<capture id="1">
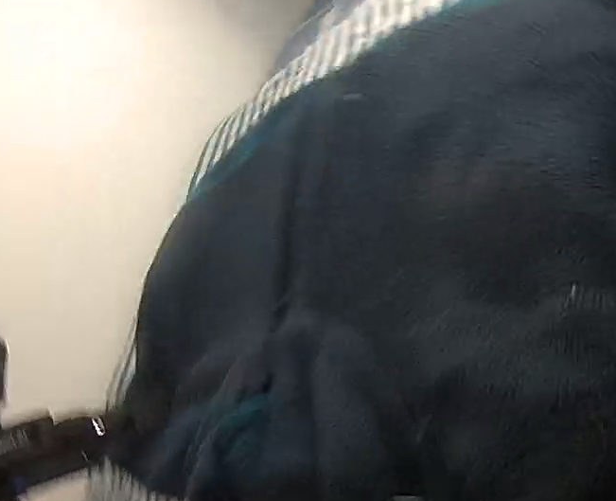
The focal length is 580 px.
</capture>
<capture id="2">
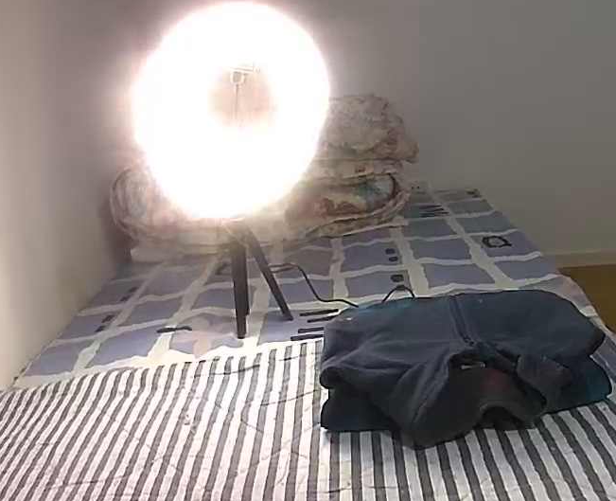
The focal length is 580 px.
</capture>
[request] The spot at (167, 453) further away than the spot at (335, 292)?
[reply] No.
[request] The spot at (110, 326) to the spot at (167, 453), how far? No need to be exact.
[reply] 0.57 m.
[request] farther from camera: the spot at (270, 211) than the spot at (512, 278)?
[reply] Yes.
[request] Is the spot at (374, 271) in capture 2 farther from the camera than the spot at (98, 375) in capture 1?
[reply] Yes.
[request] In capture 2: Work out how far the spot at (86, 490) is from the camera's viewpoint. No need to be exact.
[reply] 0.62 m.
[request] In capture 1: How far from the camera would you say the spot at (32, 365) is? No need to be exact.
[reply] 0.64 m.
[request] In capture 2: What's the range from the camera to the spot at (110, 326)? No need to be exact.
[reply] 1.18 m.
